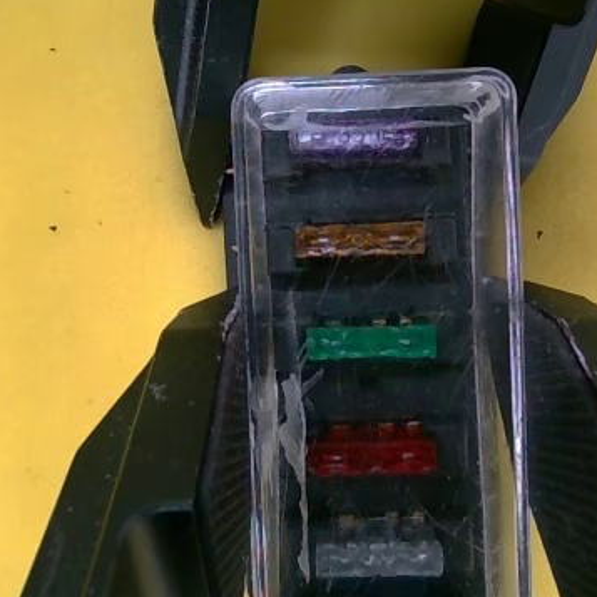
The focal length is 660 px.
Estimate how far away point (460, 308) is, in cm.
9.4
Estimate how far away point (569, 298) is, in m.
0.09
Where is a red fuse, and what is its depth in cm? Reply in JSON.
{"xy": [385, 449], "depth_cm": 9.2}
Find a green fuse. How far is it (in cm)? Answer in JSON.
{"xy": [392, 341], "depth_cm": 9.3}
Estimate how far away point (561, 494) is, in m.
0.07
